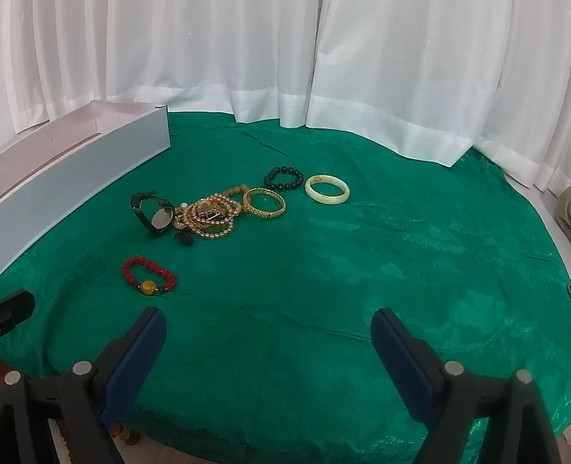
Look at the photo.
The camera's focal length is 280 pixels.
Operator: So is the point at (475,289) further from the camera than 700mm, would you say?
Robot: No
Operator: How far away does the long white box @ (58,202) sit from the point where this was shot?
Robot: About 349mm
Operator: What's the distance to the point at (252,377) from the camera position?
Robot: About 238mm
Operator: Which one is more distant from the lens: the point at (166,387) or the point at (297,9)?
Robot: The point at (297,9)
Operator: Is the point at (405,367) in excess of 200mm from the lens?
Robot: No
Operator: Depth ordering question: the point at (434,101) in front of the point at (342,370) relative to the camera?
Robot: No
Operator: Not the pixel distance, the real one: how far is the long white box @ (58,202) from the point at (166,387)?
Robot: About 356mm
Operator: From the point at (342,370), how far is the point at (252,377)?
Robot: About 89mm
